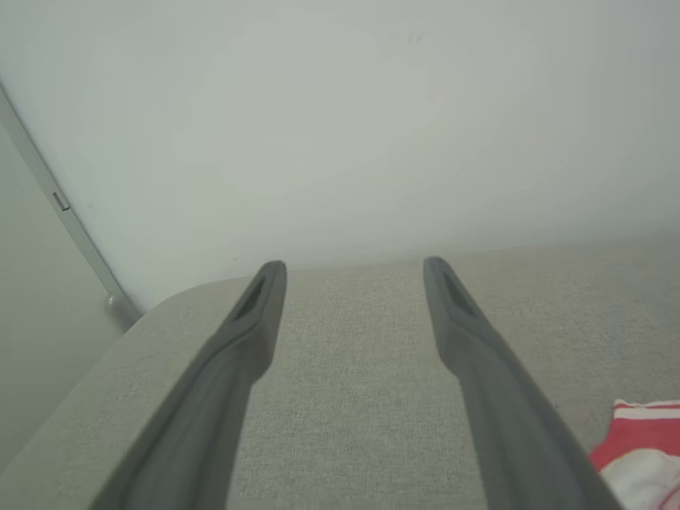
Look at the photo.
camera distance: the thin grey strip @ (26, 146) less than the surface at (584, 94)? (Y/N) N
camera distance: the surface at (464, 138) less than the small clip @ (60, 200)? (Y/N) Y
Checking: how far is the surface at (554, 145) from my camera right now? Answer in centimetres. I'd estimate 48.8 cm.
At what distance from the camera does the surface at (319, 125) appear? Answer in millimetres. Somewhere near 534 mm.
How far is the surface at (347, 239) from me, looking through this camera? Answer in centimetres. Close to 62.6 cm.
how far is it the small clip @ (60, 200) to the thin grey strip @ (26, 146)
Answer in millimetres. Somewhere around 104 mm.
